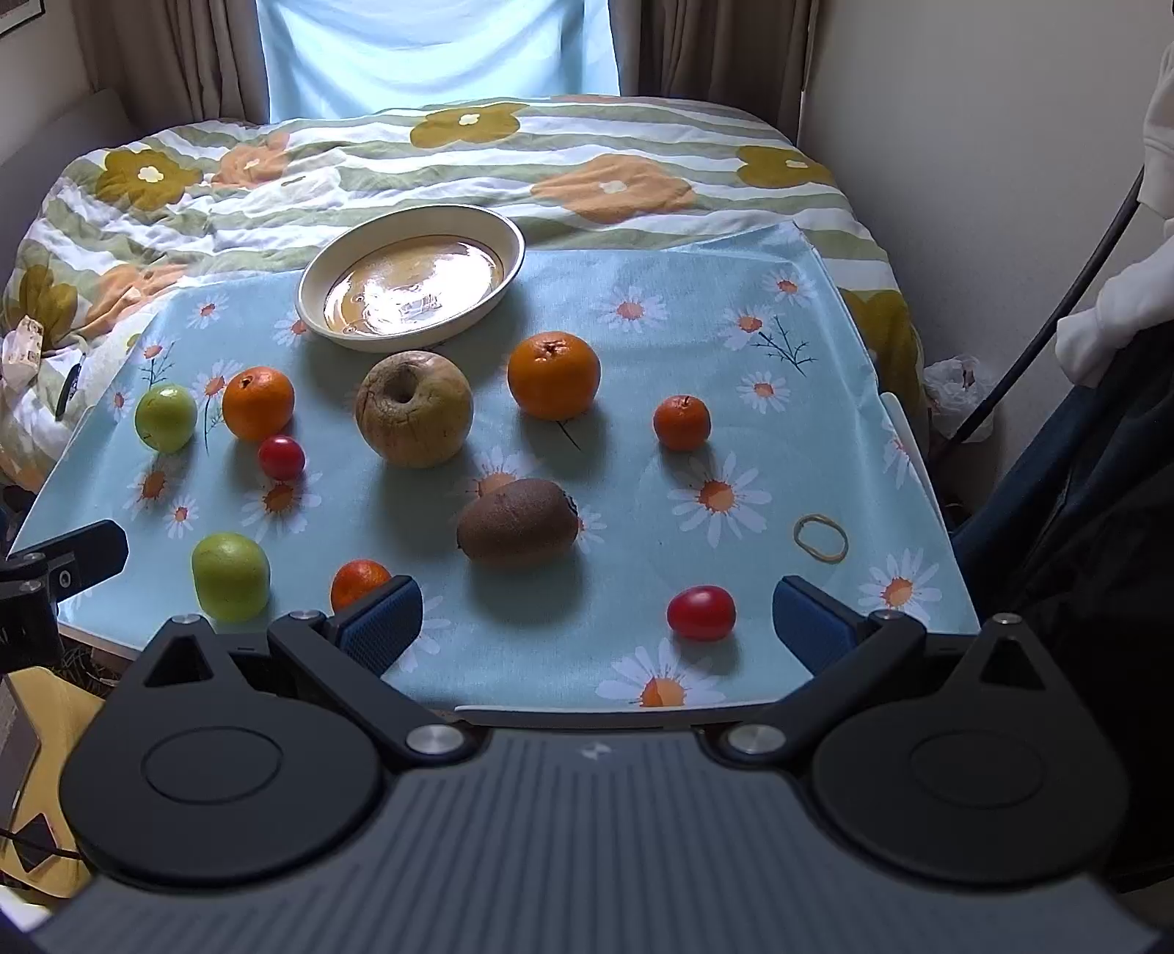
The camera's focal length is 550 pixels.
In a mirror-image copy of this photo, is the green apple at 230,568 to the right or left of the brown kiwi at 523,525?
Answer:
Right
An instruction says 'move ___ from the brown kiwi at 523,525 to reach the green apple at 230,568' in the camera's view. Which word would make it wrong, right or left?
Answer:
Right
